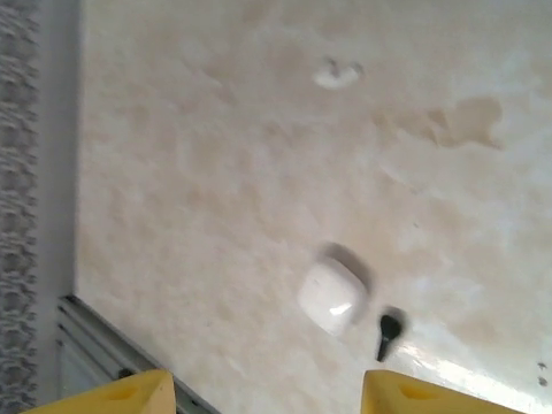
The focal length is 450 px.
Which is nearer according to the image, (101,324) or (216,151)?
(216,151)

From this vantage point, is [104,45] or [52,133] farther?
[52,133]

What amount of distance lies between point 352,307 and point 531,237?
111 mm

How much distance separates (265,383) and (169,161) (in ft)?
0.758

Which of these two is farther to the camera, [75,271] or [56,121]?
[75,271]

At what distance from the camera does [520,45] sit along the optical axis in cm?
22.7

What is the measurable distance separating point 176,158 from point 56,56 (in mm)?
325

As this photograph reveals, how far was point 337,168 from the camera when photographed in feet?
1.015

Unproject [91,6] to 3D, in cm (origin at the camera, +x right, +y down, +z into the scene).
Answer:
(-23.0, -25.0, 56.2)

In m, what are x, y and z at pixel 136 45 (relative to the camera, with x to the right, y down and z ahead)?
(-0.151, -0.175, 0.490)

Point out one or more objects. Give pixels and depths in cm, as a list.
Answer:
- brownish stain [460,124]: 25.0 cm

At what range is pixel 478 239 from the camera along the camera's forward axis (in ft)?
0.804

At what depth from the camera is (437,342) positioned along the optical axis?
0.866 ft

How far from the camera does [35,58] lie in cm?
61.2

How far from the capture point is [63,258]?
690mm

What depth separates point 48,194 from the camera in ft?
2.155

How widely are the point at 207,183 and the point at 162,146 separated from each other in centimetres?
8.4

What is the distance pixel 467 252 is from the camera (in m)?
0.250
